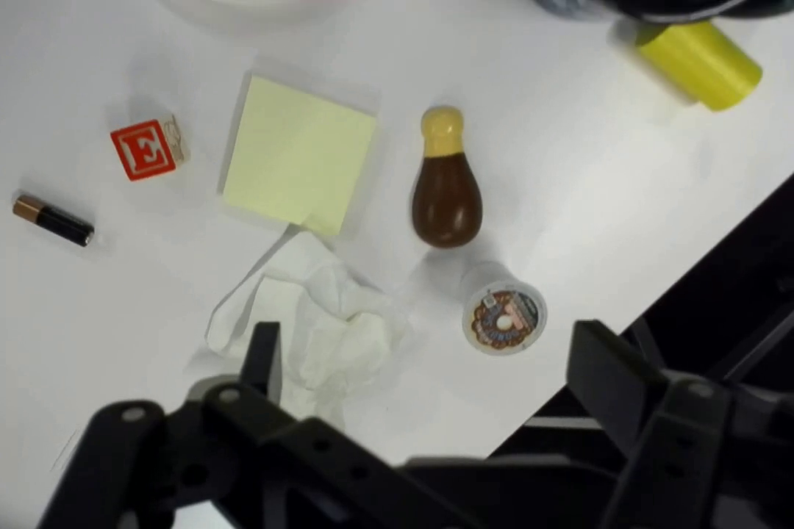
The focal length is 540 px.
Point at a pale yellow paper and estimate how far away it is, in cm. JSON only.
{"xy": [302, 138], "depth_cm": 32.4}
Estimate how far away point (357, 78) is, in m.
0.318
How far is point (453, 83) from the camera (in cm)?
31.7
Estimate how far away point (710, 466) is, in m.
0.086
